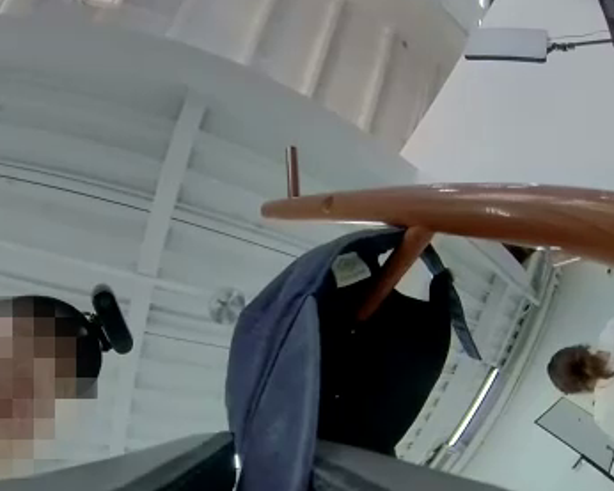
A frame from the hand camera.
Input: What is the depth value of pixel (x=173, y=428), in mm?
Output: 1549 mm or so.
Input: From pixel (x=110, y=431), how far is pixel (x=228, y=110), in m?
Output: About 2.288 m apart.
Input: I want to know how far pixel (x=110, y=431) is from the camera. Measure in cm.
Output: Estimated at 126.8 cm.
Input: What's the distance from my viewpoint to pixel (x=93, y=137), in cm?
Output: Around 120.3 cm.
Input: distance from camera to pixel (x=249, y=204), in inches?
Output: Roughly 66.4 in from the viewpoint.
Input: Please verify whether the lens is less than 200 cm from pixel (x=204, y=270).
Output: yes
